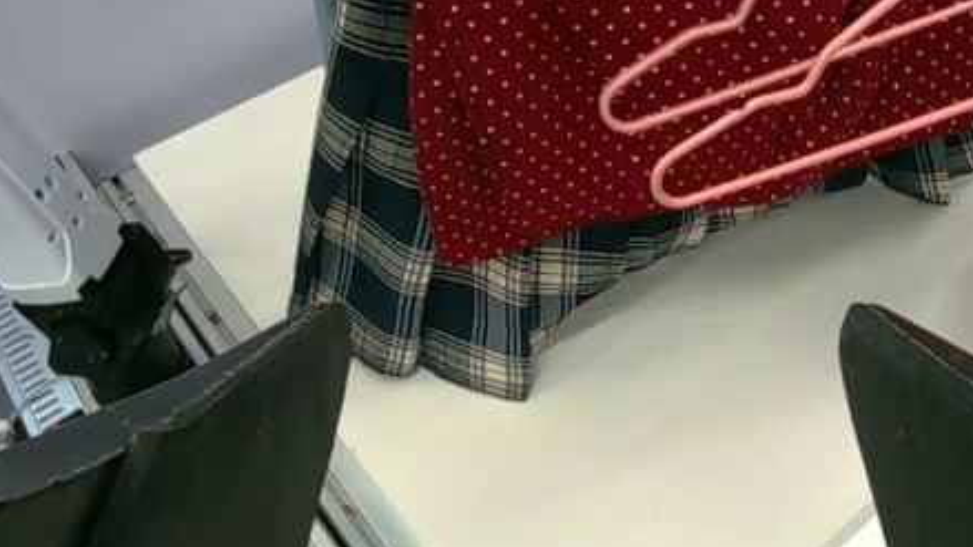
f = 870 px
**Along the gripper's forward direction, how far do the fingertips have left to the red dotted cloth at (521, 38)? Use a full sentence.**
For the fingertips to be even with the red dotted cloth at (521, 38), the arm must advance 27.4 centimetres.

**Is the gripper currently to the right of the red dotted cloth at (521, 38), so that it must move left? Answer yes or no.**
yes

